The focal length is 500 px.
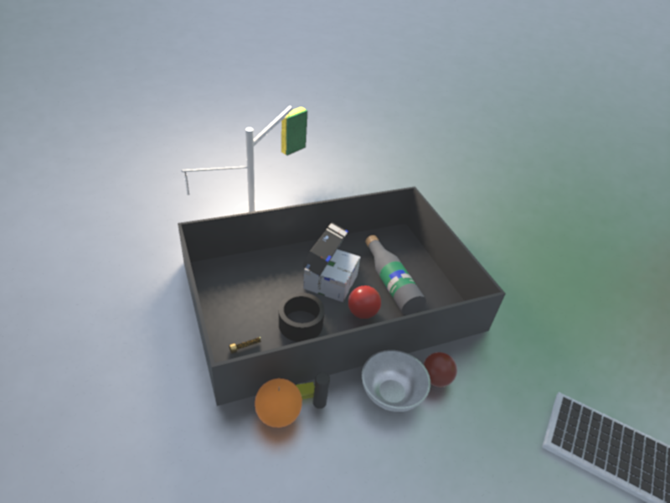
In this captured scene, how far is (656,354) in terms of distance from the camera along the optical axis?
1094 mm

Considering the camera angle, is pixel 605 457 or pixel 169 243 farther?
pixel 169 243

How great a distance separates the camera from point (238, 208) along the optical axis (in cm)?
133.3

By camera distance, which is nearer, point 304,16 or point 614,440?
point 614,440

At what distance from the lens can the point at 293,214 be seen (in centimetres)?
119.8

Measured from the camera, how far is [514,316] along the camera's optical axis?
44.96 inches

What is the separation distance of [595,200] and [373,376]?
1.009 metres

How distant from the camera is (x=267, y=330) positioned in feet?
3.429

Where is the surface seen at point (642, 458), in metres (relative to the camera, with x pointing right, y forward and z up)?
(0.550, 0.888, -0.370)

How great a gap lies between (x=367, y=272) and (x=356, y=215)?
0.528 ft

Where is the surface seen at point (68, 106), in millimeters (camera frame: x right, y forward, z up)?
(-911, 1697, 493)

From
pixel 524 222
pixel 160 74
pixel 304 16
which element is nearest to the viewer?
pixel 524 222

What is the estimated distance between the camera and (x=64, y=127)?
159.2 cm

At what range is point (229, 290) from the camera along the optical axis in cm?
112.1

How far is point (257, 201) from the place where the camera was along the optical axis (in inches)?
53.65

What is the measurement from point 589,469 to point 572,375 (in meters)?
0.207

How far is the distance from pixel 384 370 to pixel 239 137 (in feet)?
3.250

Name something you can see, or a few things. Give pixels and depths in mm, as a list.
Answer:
- box [324,249]: 1067 mm
- bottle [396,278]: 1116 mm
- bowl [395,381]: 978 mm
